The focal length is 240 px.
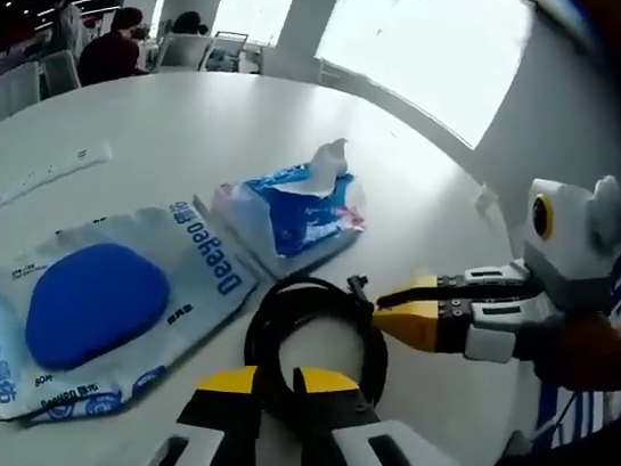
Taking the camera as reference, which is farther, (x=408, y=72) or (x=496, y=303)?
(x=408, y=72)

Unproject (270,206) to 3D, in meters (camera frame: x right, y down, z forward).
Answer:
(-0.030, -0.020, 0.181)

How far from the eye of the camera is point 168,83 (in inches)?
18.86

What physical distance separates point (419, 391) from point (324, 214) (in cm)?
18.0

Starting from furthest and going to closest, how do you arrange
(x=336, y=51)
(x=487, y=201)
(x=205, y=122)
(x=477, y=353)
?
(x=336, y=51) > (x=487, y=201) > (x=205, y=122) > (x=477, y=353)

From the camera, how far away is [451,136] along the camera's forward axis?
164.4 cm

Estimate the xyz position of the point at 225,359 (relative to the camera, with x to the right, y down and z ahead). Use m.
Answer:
(-0.054, 0.080, 0.132)

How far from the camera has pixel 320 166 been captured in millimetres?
208

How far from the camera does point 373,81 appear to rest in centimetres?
199.8

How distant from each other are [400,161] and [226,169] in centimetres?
37.1

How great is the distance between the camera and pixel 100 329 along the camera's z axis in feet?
0.326

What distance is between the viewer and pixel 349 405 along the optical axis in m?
0.070

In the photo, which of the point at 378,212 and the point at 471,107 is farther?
the point at 471,107

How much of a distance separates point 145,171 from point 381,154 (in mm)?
416

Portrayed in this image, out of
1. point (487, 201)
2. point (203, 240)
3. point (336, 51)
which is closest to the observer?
point (203, 240)

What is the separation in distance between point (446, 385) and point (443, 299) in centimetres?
11.2

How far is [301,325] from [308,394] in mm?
88

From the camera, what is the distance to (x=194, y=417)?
0.056 meters

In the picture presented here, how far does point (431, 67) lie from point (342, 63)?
3.455ft

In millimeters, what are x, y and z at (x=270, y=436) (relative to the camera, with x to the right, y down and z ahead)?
(-21, 122, 105)

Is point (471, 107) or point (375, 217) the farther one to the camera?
point (471, 107)

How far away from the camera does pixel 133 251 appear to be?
0.482 feet

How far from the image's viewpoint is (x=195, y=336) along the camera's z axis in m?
0.132
